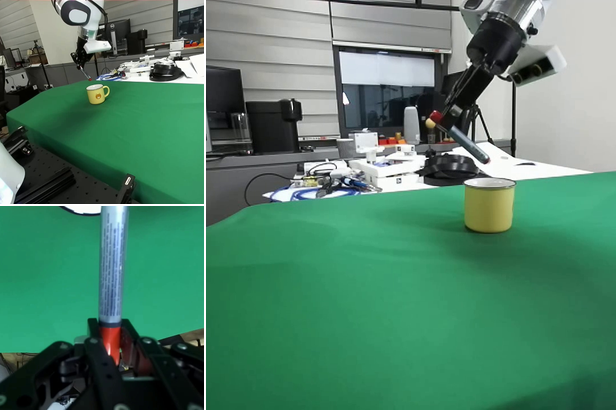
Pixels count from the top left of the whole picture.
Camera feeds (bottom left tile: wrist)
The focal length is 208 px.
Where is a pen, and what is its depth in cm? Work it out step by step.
Location: (113, 268)
Endpoints: (99, 284), (122, 286)
Size in the image = √((122 - 99)² + (286 - 284)²) = 23 px
Real size ≈ 1.6 cm
Depth = focal length × real size / size in the image = 208 × 1.6 / 23 = 14.5 cm
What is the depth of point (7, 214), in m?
0.285
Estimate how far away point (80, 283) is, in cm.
40.2
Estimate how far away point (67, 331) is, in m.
0.553
